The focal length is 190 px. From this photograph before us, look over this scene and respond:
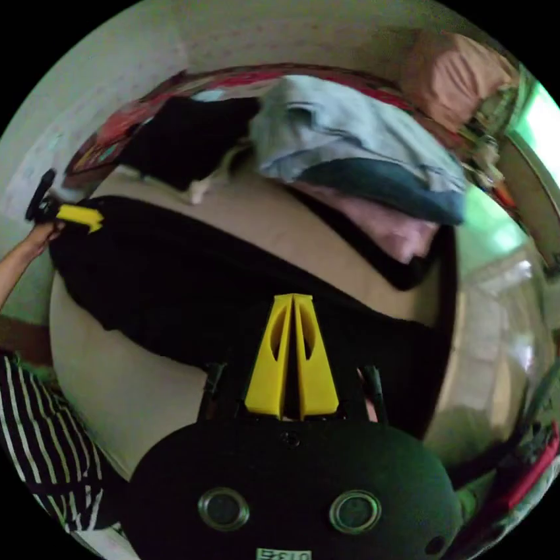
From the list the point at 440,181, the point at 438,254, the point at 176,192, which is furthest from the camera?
the point at 176,192

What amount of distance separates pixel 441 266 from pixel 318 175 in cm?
26.5

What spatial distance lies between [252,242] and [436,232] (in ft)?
1.092

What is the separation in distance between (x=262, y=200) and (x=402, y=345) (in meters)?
0.347

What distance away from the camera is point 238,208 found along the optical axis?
1.122ft

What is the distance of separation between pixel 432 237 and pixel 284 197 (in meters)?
0.281

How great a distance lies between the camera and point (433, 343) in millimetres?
213

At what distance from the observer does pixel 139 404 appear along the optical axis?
0.234m

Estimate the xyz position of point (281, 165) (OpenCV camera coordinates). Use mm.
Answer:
(0, -158, 233)

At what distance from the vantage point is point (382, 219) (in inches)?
10.07

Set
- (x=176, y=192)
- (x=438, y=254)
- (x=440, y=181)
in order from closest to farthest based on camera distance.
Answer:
(x=440, y=181), (x=438, y=254), (x=176, y=192)

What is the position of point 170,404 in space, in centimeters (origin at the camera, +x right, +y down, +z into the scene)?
(-18.6, 20.0, 23.4)

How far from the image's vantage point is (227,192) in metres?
0.360

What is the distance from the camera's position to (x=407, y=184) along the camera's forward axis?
194mm

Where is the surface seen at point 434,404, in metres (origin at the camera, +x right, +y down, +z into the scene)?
(0.203, 0.158, 0.155)

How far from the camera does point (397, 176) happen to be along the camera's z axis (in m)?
0.193

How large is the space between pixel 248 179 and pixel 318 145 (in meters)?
0.212

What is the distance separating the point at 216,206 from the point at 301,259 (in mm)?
208

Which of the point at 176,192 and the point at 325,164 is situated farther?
the point at 176,192

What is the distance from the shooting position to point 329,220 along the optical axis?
0.308m

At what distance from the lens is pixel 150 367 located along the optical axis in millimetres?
256

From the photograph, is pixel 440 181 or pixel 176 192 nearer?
pixel 440 181

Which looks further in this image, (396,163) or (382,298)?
(382,298)
